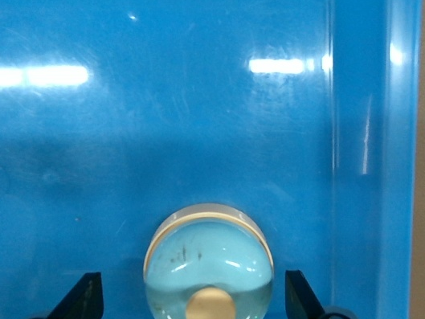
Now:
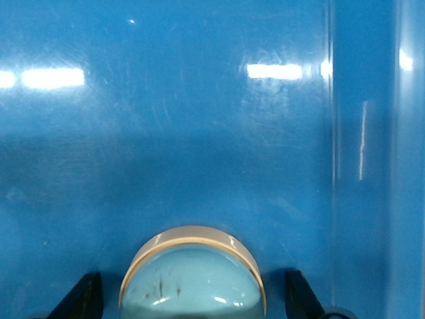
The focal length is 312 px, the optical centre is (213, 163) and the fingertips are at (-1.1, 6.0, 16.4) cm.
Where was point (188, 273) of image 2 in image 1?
[207, 241]
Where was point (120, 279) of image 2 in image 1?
[143, 252]
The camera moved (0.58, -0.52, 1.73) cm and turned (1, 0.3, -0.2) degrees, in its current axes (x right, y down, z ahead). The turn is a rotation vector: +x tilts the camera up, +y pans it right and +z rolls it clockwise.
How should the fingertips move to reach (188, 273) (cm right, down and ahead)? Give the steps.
Same point in image 1: (207, 241)
Lens distortion: small
Without the rotation = (207, 241) rotated by (-1, -0.3, 0.2) degrees = (205, 247)
Disparity in y = 247 - 273 = -26 px
Pixels from centre = 247 - 163 = 84 px
Depth = (focal length × move down - pixels from centre × move ahead) / disparity = (312 × (-0.52) - 84 × 1.73) / (-26) = (-162.24 - 145.32) / (-26) = -307.56 / (-26) = 11.8 cm
Right of the camera = (x - centre x) × depth / focal length = (188 - 213) × 11.8 / 312 = -0.9 cm
Down from the camera = (y - centre y) × depth / focal length = (273 - 163) × 11.8 / 312 = 4.2 cm
From the fingertips = (right, down, depth) - fingertips = (-0.9, 4.2, 11.8) - (-1.1, 6.0, 16.4) = (0.2, -1.8, -4.6) cm
Would the fingertips close on that exact spot? no
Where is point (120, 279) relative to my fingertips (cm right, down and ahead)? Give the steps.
Same point in image 1: (143, 252)
Lens distortion: small
Without the rotation = (143, 252) rotated by (-1, -0.3, 0.2) degrees = (141, 258)
Disparity in x = 141 - 120 = 21 px
Pixels from centre = 141 - 213 = -72 px
Depth = (focal length × move right - pixels from centre × move ahead) / disparity = (312 × 0.58 - (-72) × 1.73) / 21 = (180.96 - (-124.56)) / 21 = 305.52 / 21 = 14.5 cm
Right of the camera = (x - centre x) × depth / focal length = (120 - 213) × 14.5 / 312 = -4.3 cm
Down from the camera = (y - centre y) × depth / focal length = (279 - 163) × 14.5 / 312 = 5.4 cm
From the fingertips = (right, down, depth) - fingertips = (-4.3, 5.4, 14.5) - (-1.1, 6.0, 16.4) = (-3.2, -0.6, -1.9) cm
Would the fingertips close on that exact spot? maybe
